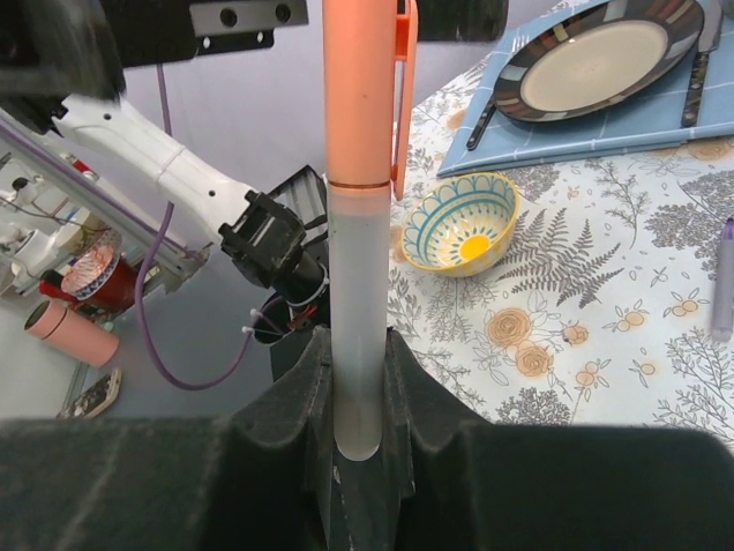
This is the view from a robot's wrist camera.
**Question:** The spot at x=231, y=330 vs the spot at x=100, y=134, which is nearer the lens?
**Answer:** the spot at x=100, y=134

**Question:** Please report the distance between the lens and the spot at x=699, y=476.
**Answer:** 3.2 centimeters

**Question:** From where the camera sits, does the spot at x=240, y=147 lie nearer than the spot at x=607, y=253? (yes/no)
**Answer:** no

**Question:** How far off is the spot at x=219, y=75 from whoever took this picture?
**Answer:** 68.3 centimeters

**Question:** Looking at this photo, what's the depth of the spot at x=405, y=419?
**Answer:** 7.6 centimeters

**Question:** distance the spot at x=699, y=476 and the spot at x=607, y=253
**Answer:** 40.5 centimeters

